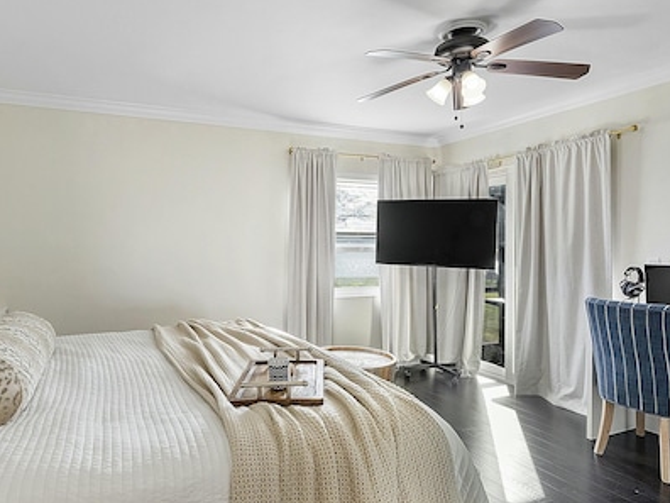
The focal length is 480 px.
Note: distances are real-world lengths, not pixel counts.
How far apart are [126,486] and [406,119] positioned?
411cm

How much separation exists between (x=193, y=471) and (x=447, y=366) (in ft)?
14.0

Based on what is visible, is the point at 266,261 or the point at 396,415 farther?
the point at 266,261

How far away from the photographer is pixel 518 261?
453 cm

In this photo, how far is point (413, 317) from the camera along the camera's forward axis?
17.1 feet

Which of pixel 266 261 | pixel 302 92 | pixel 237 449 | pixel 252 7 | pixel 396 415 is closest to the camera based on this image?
pixel 237 449

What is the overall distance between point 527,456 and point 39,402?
276cm

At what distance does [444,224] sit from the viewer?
4.63 m

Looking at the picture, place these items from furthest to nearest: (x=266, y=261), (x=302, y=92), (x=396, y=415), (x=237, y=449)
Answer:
1. (x=266, y=261)
2. (x=302, y=92)
3. (x=396, y=415)
4. (x=237, y=449)

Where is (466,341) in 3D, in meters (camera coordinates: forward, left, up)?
(5.05, -1.31, -0.92)

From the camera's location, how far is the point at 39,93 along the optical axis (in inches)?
139

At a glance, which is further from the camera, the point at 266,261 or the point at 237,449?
the point at 266,261

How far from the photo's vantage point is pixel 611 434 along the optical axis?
11.4 feet

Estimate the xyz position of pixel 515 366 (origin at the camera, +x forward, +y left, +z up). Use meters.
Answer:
(4.49, -1.60, -1.04)

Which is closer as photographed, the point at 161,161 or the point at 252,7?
the point at 252,7

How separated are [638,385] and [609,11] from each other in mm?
2057

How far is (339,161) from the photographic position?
16.3 ft

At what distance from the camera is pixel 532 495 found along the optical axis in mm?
2571

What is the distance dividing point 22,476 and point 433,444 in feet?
3.89

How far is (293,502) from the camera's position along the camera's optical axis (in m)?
1.31

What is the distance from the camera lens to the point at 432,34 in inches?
110

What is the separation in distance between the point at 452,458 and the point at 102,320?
322 cm

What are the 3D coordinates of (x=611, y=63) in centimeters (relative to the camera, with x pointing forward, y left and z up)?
(341, -181, 125)
